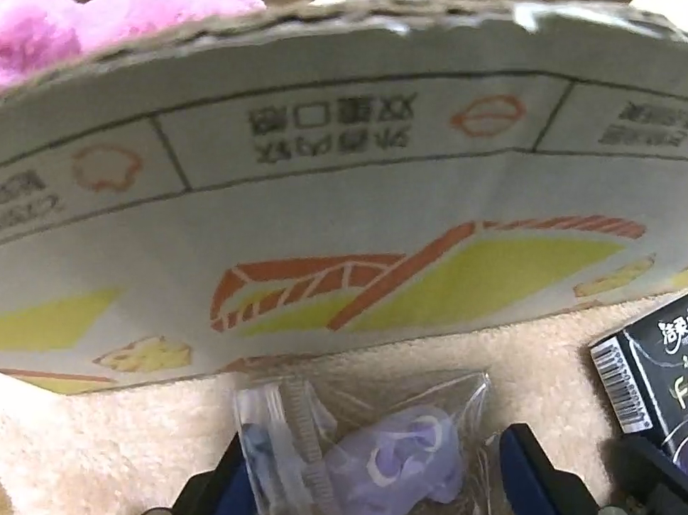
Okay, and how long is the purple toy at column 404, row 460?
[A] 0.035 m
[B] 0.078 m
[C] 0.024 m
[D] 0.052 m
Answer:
A
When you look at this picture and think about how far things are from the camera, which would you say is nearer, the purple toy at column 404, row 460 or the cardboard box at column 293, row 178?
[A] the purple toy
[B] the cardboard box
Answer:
B
